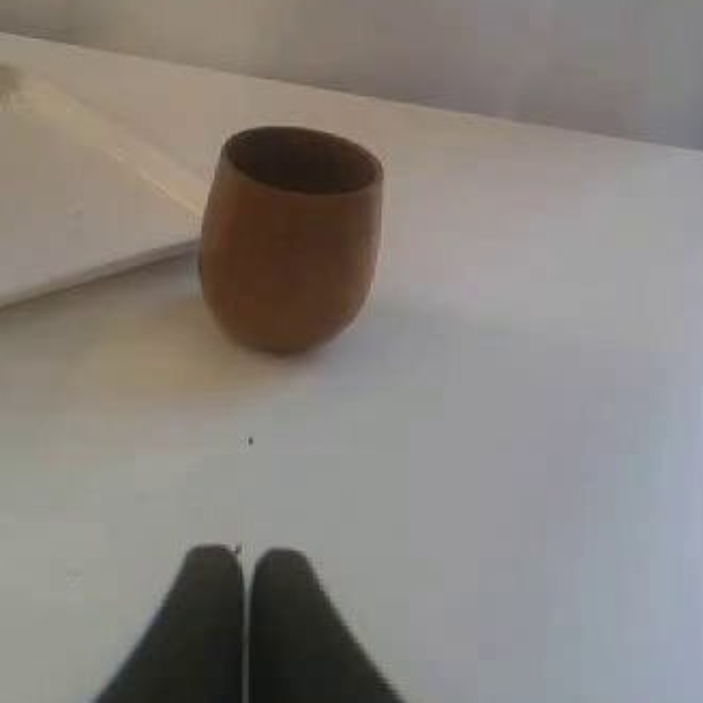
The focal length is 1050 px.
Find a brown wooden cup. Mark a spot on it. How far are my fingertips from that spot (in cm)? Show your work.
Where the fingertips would meet: pixel (249, 671), depth ≈ 12.0 cm
Brown wooden cup: pixel (292, 217), depth ≈ 39.7 cm
Forward = object depth - fingertip depth = 39.7 - 12.0 = 27.7 cm
Right of the fingertips ≈ 2.0 cm
Down from the fingertips ≈ -9.3 cm
Distance = √(forward² + right² + down²) = √(27.7² + 2.0² + (-9.3)²) = 29.3 cm
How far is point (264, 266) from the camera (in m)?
0.41
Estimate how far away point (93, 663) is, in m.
0.30
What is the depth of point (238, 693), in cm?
9.4
